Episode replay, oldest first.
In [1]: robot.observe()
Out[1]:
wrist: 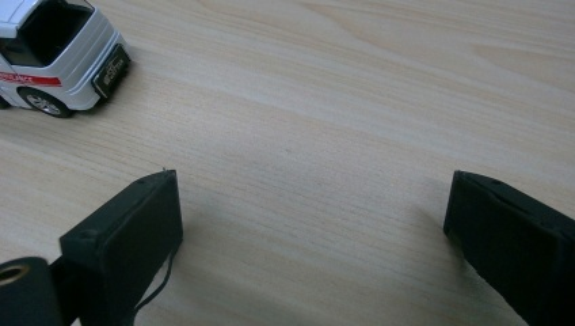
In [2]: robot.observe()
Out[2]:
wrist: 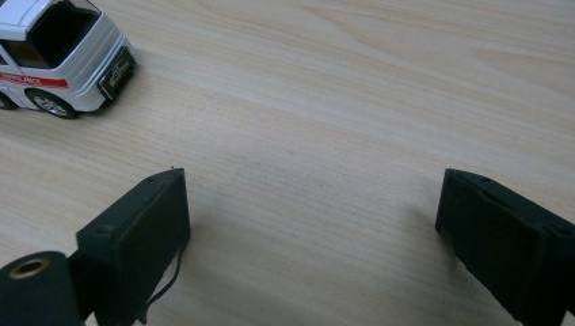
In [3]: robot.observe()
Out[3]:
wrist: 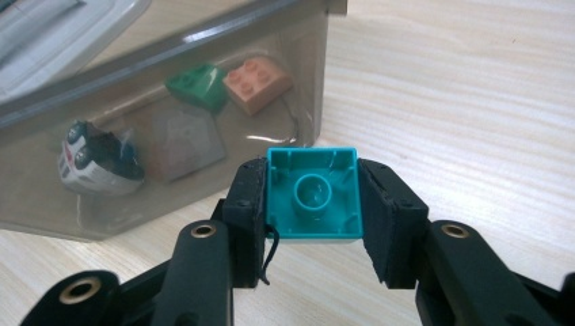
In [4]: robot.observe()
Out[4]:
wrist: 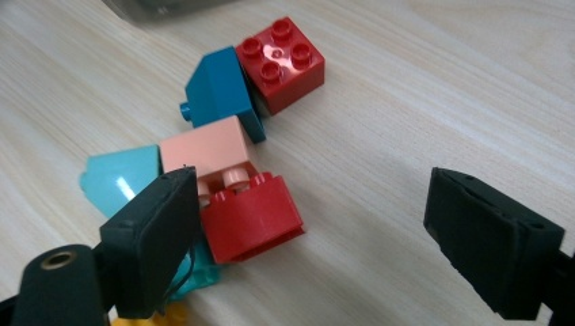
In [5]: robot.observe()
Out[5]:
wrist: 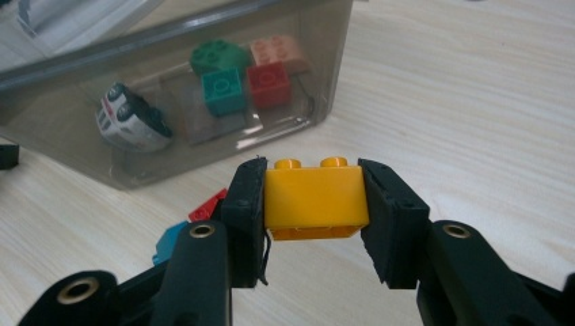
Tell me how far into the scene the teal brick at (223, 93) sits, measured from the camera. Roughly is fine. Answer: 7 inches
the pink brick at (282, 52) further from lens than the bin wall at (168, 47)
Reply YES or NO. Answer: YES
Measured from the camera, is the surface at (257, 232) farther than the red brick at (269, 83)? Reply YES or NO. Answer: NO
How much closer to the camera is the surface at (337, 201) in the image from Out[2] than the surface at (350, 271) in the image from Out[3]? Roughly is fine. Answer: 3 inches
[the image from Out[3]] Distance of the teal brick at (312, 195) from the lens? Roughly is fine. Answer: 4 inches
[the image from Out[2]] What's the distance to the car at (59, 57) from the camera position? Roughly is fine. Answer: 4 inches
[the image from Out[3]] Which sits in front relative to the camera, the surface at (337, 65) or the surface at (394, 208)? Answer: the surface at (394, 208)
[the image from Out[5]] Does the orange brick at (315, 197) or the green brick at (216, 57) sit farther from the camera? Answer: the green brick
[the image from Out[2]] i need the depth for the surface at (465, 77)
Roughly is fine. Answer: 5 inches
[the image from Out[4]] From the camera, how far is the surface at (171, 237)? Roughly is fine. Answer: 3 inches
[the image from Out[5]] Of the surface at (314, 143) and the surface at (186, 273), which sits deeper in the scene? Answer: the surface at (314, 143)
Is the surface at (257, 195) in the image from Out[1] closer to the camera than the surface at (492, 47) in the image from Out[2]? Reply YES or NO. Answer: YES
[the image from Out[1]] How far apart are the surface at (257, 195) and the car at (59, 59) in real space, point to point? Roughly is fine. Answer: 3 inches
